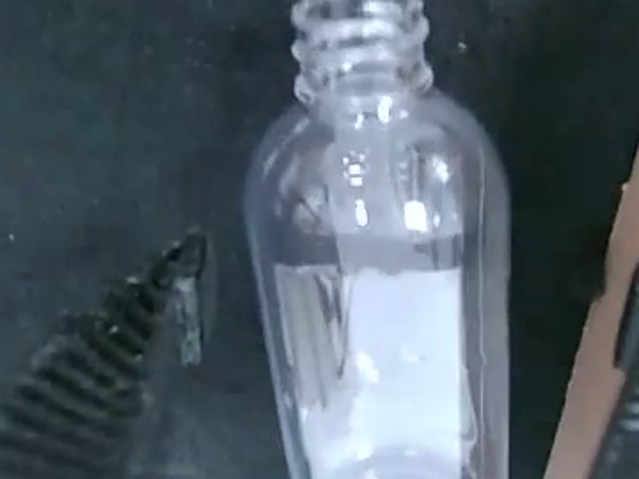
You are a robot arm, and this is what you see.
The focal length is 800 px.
Question: Determine whether the spot at pixel x=41, y=68 is located at a distance greater than 300mm from the camera.
A) Yes
B) No
Answer: B)

Question: Determine whether the spot at pixel x=165, y=11 is located at a distance greater than 57mm from the camera.
A) No
B) Yes
Answer: B)

Question: Determine whether the spot at pixel x=206, y=98 is located at a distance greater than 70mm from the camera.
A) Yes
B) No
Answer: A)

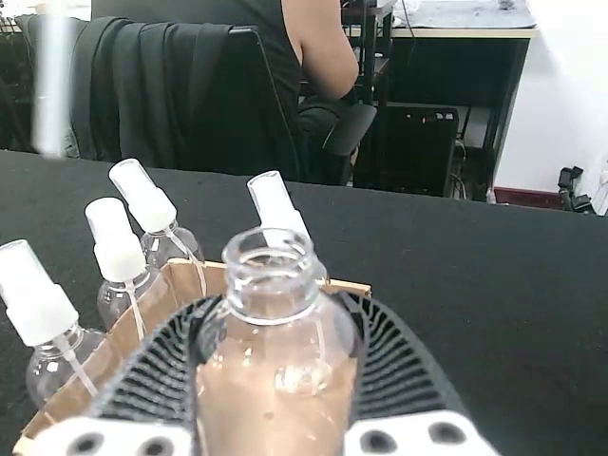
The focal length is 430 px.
Question: Determine whether the spot at pixel x=455, y=310 is located at a distance greater than 560mm from the camera.
A) No
B) Yes
Answer: A)

Question: Determine whether the box at x=176, y=277 is located at a distance greater than 600mm from the camera.
A) Yes
B) No
Answer: B)

Question: Determine whether the spot at pixel x=336, y=349 is located at a distance greater than 190mm from the camera.
A) Yes
B) No
Answer: B)

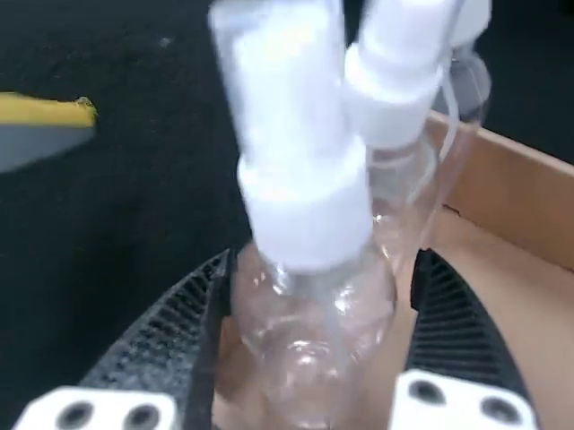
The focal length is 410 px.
Question: Determine whether the spot at pixel x=533, y=375 is located at a distance greater than 90mm from the camera.
A) No
B) Yes
Answer: B)

Question: Determine whether the cardboard box at x=502, y=189 is located at a distance greater than 100mm from the camera.
A) No
B) Yes
Answer: B)

Question: Determine whether the spot at pixel x=505, y=106 is located at a distance greater than 500mm from the camera.
A) Yes
B) No
Answer: B)

